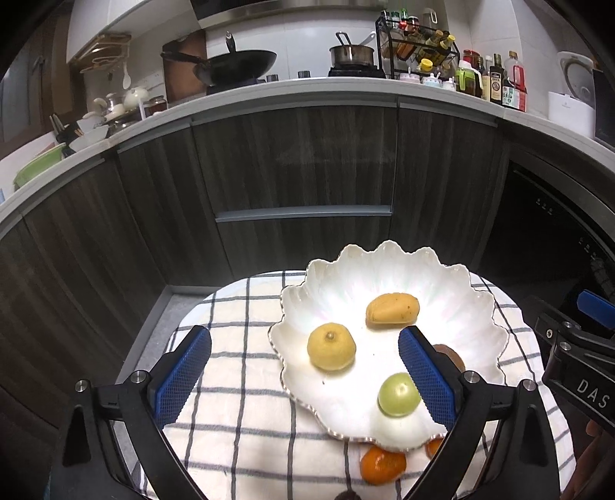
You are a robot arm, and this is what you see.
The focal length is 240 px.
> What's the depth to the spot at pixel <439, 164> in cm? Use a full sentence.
The z-distance from the camera to the spot at pixel <439, 164> is 58.9 cm.
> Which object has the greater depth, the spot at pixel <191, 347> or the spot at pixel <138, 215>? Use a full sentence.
Out of the spot at pixel <191, 347> and the spot at pixel <138, 215>, the one further from the camera is the spot at pixel <138, 215>.
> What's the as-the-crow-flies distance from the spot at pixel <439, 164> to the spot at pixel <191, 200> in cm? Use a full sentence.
The spot at pixel <191, 200> lies at a distance from the spot at pixel <439, 164> of about 81.4 cm.
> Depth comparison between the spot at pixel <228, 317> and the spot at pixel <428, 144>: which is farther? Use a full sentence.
Ranking the spot at pixel <228, 317> and the spot at pixel <428, 144> by depth, the farther comes out as the spot at pixel <428, 144>.
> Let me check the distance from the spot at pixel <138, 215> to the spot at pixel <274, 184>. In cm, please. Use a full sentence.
A string stretched from the spot at pixel <138, 215> to the spot at pixel <274, 184> would measure 58.2 cm.
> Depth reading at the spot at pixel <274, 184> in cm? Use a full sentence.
The spot at pixel <274, 184> sits 68.9 cm from the camera.
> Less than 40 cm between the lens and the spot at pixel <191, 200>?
no
